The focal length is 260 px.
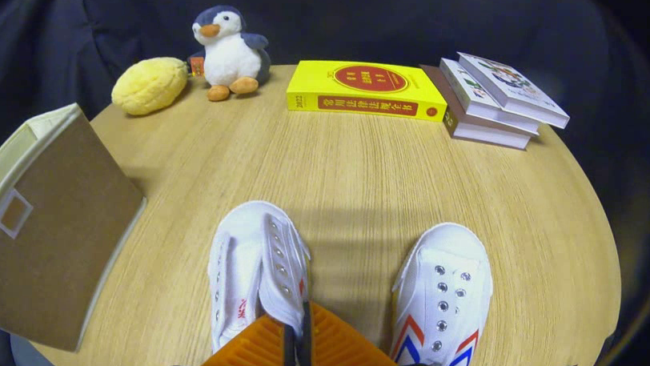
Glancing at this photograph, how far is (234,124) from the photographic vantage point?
39.4cm

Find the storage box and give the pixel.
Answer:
[40,245]

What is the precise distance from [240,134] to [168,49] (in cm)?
67.3

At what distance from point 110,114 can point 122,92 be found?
17.1 cm

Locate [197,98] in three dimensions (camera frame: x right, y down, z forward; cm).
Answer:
(-25.8, -20.7, 47.3)

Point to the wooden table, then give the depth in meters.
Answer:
[352, 165], 0.322 meters

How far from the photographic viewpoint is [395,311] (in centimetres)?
17.2

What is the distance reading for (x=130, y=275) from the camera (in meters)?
0.20

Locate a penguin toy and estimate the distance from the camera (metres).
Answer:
[228, 53], 0.407 metres

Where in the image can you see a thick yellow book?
(367, 90)

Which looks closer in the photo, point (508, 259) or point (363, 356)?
point (363, 356)

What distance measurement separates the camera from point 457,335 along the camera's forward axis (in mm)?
130

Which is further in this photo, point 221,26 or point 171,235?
point 221,26

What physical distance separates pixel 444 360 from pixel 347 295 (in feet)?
0.36

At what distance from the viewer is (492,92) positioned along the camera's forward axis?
35.4 centimetres

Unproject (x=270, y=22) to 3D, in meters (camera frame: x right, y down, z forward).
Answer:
(-0.128, -0.487, 0.560)

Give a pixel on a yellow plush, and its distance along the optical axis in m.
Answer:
[149,86], 0.392 m

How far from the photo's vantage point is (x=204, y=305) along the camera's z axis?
0.19 meters

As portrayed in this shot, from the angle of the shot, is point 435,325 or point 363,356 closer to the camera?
point 363,356

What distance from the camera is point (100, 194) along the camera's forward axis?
0.662ft

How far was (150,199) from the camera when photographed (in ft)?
0.93

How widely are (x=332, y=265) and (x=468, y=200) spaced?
0.18 m
